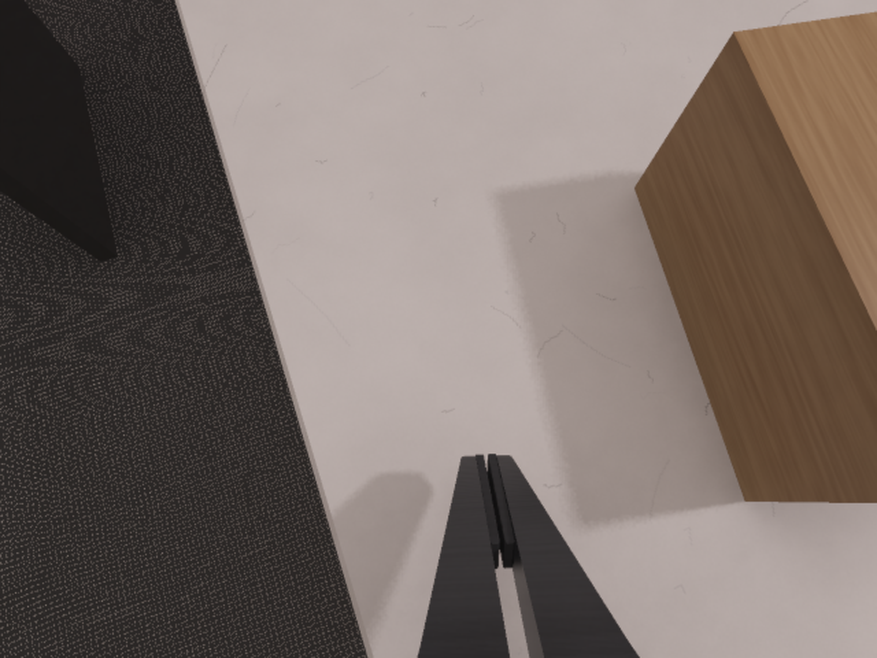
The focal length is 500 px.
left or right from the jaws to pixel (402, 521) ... left
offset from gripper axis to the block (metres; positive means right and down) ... 0.08, -0.06
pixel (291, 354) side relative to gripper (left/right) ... left
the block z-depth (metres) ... 0.13
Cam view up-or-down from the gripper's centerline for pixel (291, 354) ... up
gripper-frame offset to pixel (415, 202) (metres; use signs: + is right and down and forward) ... -0.02, -0.06, 0.09
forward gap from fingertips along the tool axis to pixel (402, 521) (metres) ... 0.01
